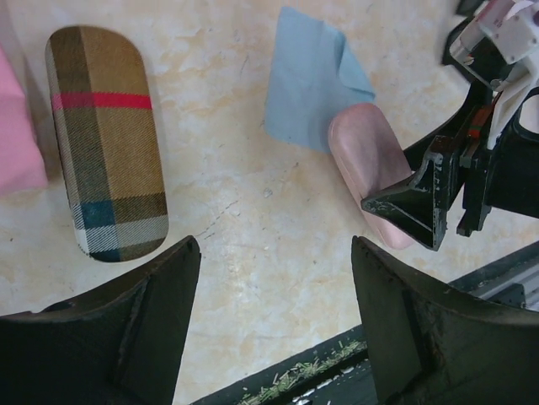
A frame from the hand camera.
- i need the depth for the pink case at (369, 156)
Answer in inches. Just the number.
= 11.9
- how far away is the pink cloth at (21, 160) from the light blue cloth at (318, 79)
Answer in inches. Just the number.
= 10.6
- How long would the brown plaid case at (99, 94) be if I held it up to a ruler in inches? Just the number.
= 6.1
